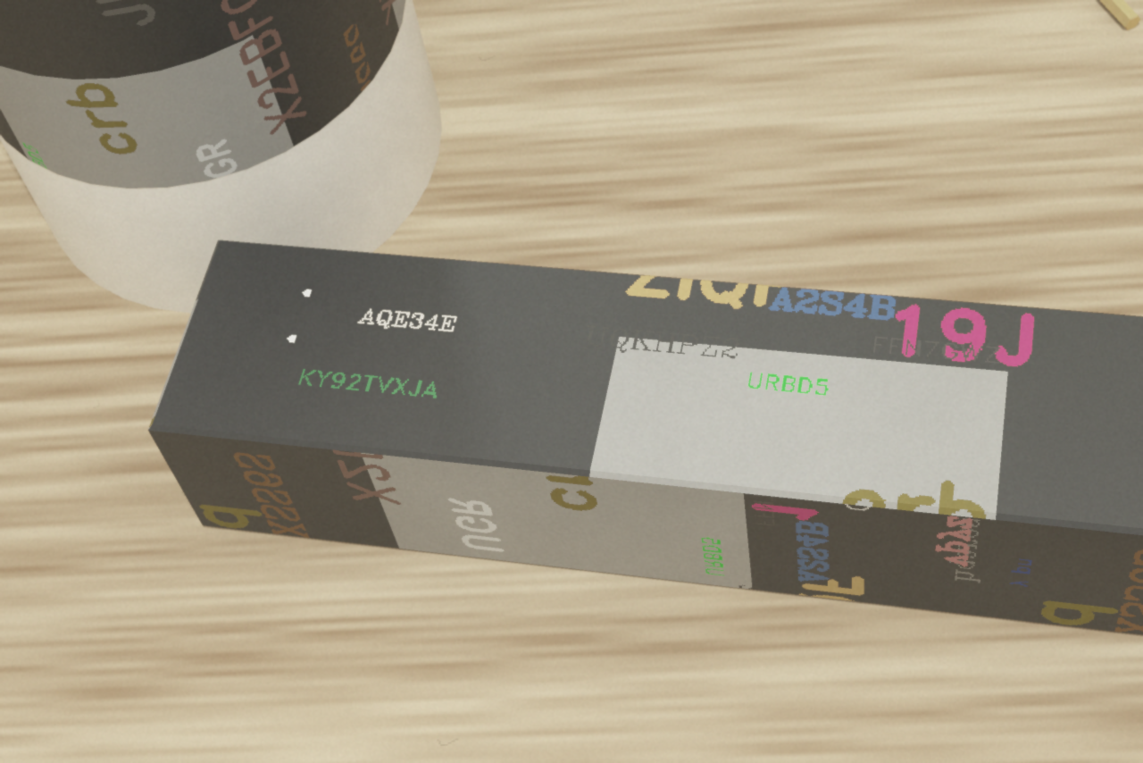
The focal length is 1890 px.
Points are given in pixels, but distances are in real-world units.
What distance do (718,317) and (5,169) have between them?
178mm

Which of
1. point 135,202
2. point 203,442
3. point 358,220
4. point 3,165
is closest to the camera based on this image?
point 203,442

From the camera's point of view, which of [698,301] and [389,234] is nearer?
[698,301]

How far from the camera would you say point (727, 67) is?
0.407m

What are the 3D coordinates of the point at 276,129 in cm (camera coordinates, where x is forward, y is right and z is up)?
(34.9, -5.4, 4.7)

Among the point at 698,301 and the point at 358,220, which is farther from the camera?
the point at 358,220

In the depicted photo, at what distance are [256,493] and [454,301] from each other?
0.165 ft

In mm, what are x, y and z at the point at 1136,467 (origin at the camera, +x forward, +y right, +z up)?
(301, 90, -14)

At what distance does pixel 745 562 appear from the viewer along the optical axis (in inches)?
12.90

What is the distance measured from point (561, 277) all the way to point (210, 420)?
0.066 metres

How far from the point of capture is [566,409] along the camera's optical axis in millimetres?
320

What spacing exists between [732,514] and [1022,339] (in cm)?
5.7

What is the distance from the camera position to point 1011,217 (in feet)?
1.231

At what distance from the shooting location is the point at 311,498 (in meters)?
0.339

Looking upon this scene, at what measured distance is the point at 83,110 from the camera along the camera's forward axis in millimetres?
337

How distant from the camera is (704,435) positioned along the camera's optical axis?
314 mm

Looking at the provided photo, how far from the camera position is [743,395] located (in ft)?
1.042

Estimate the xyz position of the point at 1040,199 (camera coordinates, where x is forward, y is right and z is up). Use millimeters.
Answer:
(377, 94, 36)

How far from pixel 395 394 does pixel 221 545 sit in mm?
54

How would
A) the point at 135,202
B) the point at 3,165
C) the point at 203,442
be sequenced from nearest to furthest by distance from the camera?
the point at 203,442 → the point at 135,202 → the point at 3,165

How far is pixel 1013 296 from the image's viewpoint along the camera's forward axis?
0.365 meters

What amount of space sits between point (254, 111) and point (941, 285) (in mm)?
135

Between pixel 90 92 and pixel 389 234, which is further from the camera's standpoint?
pixel 389 234
